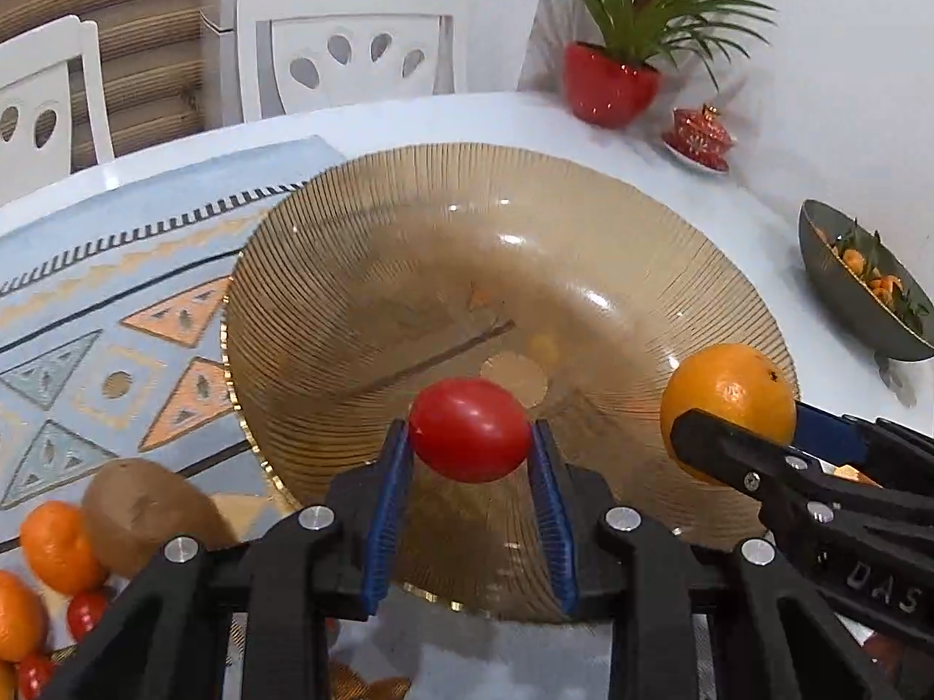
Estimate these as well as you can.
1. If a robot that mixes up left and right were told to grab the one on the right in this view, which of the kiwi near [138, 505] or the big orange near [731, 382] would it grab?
The kiwi.
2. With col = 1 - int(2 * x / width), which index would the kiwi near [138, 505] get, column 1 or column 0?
Column 1.
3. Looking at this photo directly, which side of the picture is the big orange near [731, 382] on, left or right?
Right.
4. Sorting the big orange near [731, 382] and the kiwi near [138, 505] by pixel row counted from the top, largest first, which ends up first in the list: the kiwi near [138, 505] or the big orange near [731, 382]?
The kiwi.
